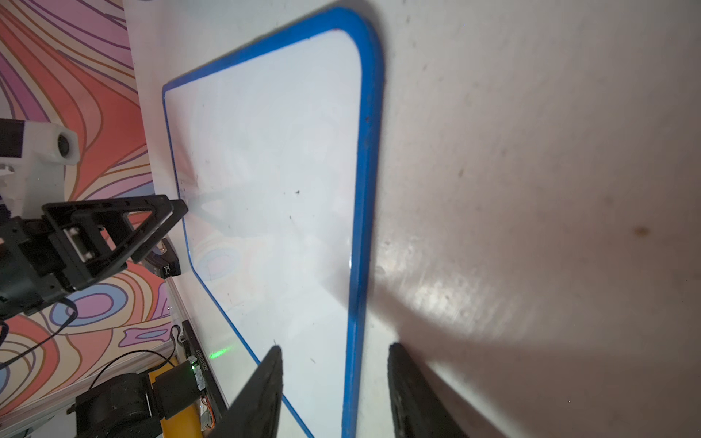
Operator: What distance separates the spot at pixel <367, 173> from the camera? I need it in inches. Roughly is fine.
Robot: Approx. 3 inches
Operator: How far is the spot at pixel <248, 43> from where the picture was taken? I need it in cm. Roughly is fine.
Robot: Approx. 13 centimeters
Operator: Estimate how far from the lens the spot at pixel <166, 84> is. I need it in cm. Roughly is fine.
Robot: Approx. 27 centimeters
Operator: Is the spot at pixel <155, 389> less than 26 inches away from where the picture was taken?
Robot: Yes
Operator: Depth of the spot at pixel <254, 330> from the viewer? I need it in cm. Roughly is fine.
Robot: Approx. 21 centimeters
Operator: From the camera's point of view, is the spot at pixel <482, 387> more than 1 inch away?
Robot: Yes
